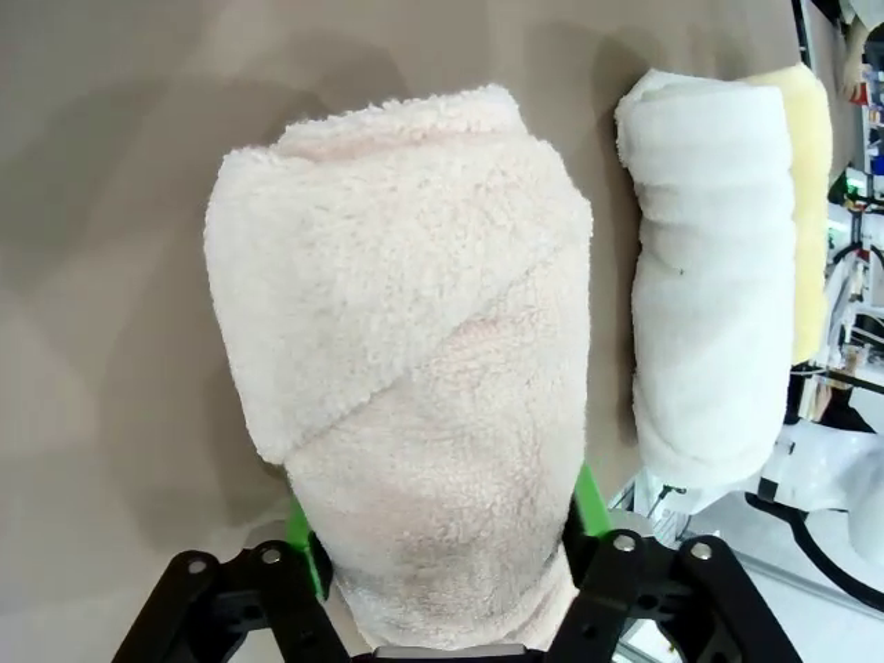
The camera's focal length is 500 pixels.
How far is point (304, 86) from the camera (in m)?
0.119
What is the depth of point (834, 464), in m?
0.441
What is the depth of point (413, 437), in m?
0.089
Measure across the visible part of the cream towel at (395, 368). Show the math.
True size ≈ 7.2 cm
Endpoints: (231, 368), (586, 368)
Size in pixels = 586 - 231 = 355 px
